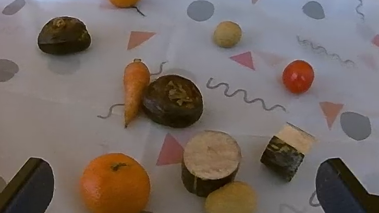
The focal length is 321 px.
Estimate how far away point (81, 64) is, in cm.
27.1
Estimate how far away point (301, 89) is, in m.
0.253
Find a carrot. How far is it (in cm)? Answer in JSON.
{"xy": [135, 90], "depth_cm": 23.5}
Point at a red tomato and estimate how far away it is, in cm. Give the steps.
Pixel: (297, 75)
Endpoints: (285, 89), (310, 65)
Size in the image = sqrt((310 - 285)^2 + (89 - 65)^2) = 35 px
Physical size ≈ 2.9 cm
Distance from the camera = focal length * physical size / size in the image = 321 * 2.9 / 35 = 26.6 cm
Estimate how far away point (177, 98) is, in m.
0.220
